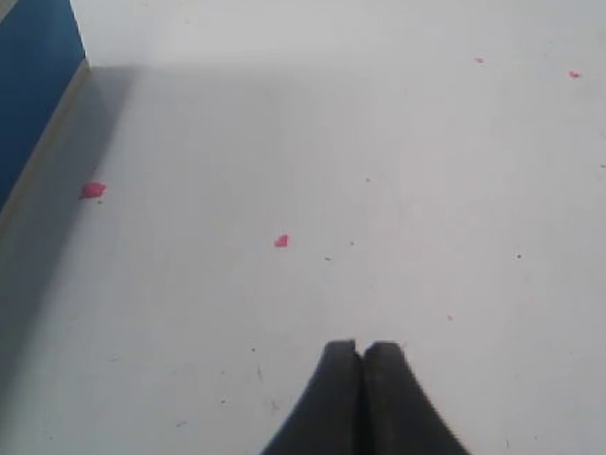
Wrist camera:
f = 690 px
### What's the spatial distance between point x=311, y=441 and point x=416, y=367 (mm)? Just the number.
199

### Is point x=416, y=367 nearer than 500 mm to the camera or not?
Yes.

### Point x=553, y=21 is less than 300 mm from camera, true?
No.

